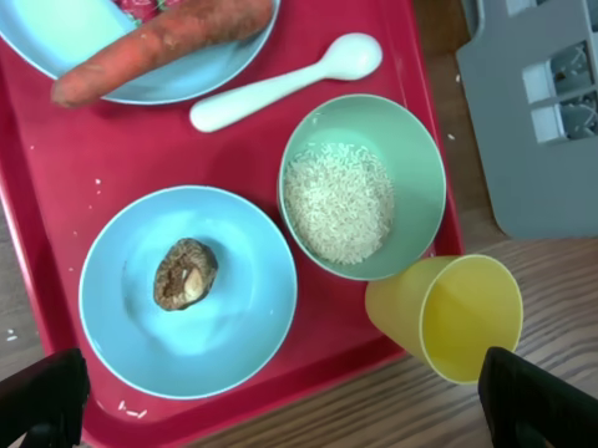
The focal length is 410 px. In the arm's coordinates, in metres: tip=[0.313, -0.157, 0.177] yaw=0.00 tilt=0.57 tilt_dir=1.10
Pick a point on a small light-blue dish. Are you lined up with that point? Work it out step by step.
Small light-blue dish: at (243, 305)
Going straight down, the gripper lands at: (212, 290)
Gap right in the picture ≈ 0.023 m
Gap up in the picture ≈ -0.014 m
Picture right, in the arm's axes = (cos(yaw), sin(yaw)) = (cos(0.00), sin(0.00)) = (1.000, 0.000)
Picture up, in the arm's axes = (-sin(yaw), cos(yaw)) = (0.000, 1.000)
Move = gap right × picture right + gap up × picture up = 0.023 × (1.000, 0.000) + (-0.014) × (0.000, 1.000) = (0.023, -0.014) m
New position = tip + move = (0.313, -0.157) + (0.023, -0.014) = (0.336, -0.171) m
Distance to move = √(0.023² + (-0.014)²) = 0.027 m
Lined up (within 0.02 m)? 0.027 ≥ 0.02, so no
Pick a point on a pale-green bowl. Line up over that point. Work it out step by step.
Pale-green bowl: at (361, 187)
Going straight down, the gripper lands at: (212, 290)
Gap right in the picture ≈ 0.108 m
Gap up in the picture ≈ 0.071 m
Picture right, in the arm's axes = (cos(yaw), sin(yaw)) = (cos(0.00), sin(0.00)) = (1.000, 0.000)
Picture up, in the arm's axes = (-sin(yaw), cos(yaw)) = (0.000, 1.000)
Move = gap right × picture right + gap up × picture up = 0.108 × (1.000, 0.000) + 0.071 × (0.000, 1.000) = (0.108, 0.071) m
New position = tip + move = (0.313, -0.157) + (0.108, 0.071) = (0.421, -0.086) m
Distance to move = √(0.108² + 0.071²) = 0.129 m
Lined up before moving (within 0.02 m)? 0.129 ≥ 0.02, so no
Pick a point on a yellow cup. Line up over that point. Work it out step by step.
Yellow cup: at (445, 316)
Going straight down, the gripper lands at: (212, 290)
Gap right in the picture ≈ 0.165 m
Gap up in the picture ≈ -0.023 m
Picture right, in the arm's axes = (cos(yaw), sin(yaw)) = (cos(0.00), sin(0.00)) = (1.000, 0.000)
Picture up, in the arm's axes = (-sin(yaw), cos(yaw)) = (0.000, 1.000)
Move = gap right × picture right + gap up × picture up = 0.165 × (1.000, 0.000) + (-0.023) × (0.000, 1.000) = (0.165, -0.023) m
New position = tip + move = (0.313, -0.157) + (0.165, -0.023) = (0.478, -0.180) m
Distance to move = √(0.165² + (-0.023)²) = 0.167 m
Lined up before moving (within 0.02 m)? 0.167 ≥ 0.02, so no
